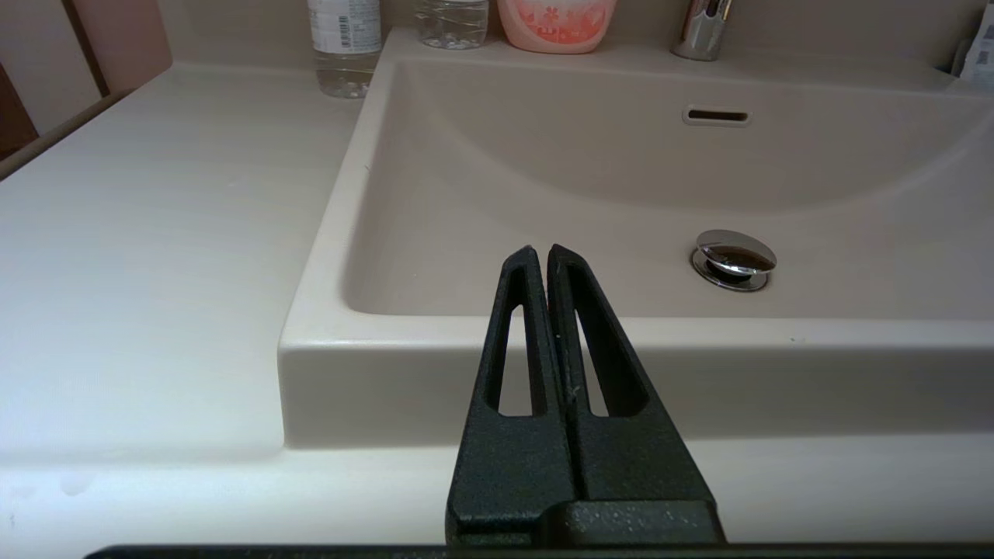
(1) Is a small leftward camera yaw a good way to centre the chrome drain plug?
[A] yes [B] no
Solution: B
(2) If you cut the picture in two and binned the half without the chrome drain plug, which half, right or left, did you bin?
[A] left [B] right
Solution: A
